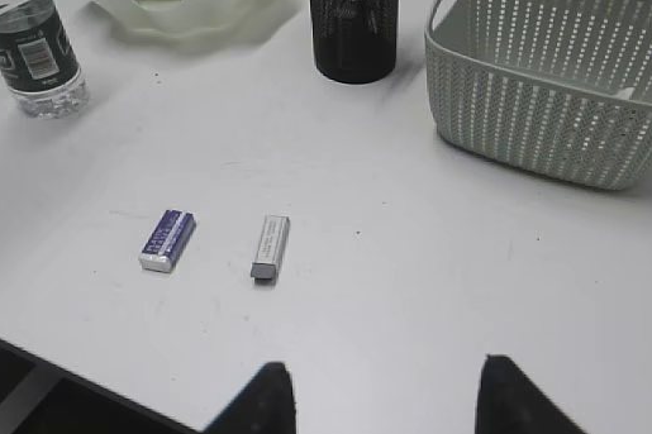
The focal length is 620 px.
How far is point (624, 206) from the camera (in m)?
0.466
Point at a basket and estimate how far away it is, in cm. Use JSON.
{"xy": [571, 89], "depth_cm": 40.8}
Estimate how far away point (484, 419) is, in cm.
11.3
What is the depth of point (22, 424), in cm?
106.4
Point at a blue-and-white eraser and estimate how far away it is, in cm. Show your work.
Pixel: (162, 249)
Edges: (152, 233), (182, 248)
Apparent span = √((182 - 152)² + (248 - 233)²) = 34 px
Real span ≈ 2.3 cm
Distance from the camera = focal length · real span / apparent span = 620 · 2.3 / 34 = 41.9 cm
